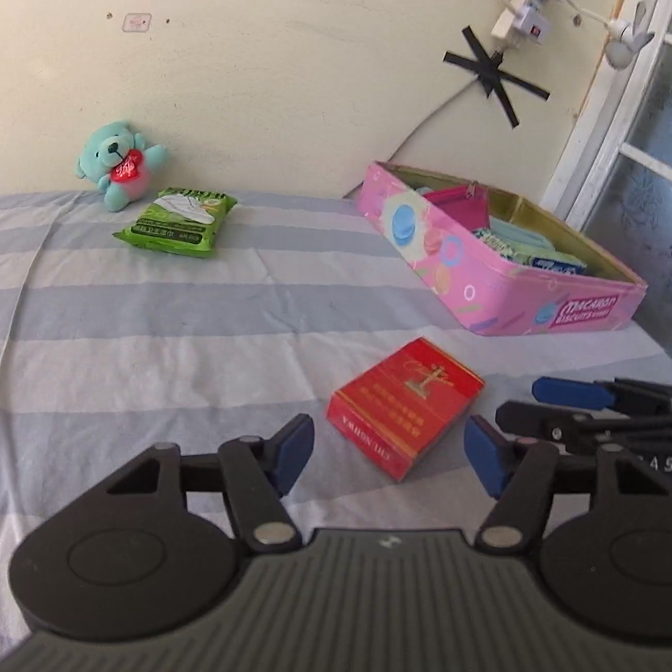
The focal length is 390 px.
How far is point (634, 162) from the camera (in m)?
0.558
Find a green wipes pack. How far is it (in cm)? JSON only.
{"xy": [180, 223], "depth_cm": 28.3}
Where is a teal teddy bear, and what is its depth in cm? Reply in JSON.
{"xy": [117, 159], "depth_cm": 29.6}
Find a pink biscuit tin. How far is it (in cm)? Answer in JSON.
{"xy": [493, 295], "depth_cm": 29.8}
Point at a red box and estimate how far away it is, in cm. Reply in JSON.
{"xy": [403, 402], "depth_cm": 19.8}
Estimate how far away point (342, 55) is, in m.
0.387
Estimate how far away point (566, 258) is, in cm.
47.0
